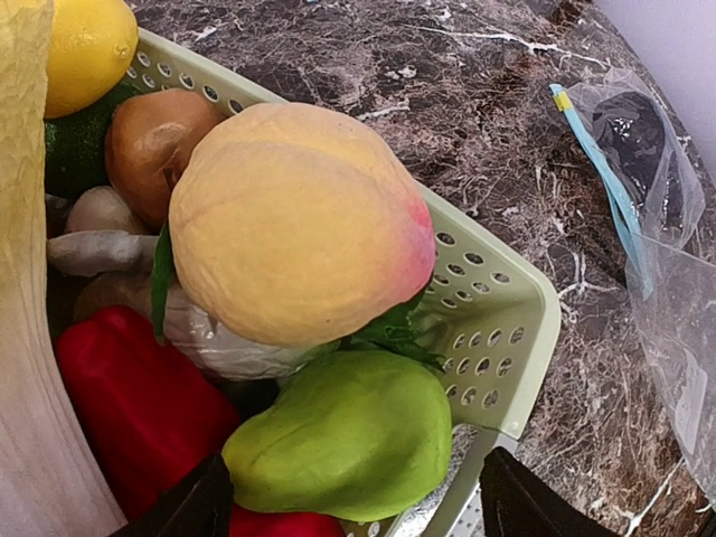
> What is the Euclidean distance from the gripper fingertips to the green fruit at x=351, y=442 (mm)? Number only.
18
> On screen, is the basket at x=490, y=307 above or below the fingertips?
above
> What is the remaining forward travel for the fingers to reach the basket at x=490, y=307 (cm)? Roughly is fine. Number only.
8
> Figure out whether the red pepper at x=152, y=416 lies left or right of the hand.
left
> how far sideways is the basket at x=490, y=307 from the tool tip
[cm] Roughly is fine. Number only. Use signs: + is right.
6
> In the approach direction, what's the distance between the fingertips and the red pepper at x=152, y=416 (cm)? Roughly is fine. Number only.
1
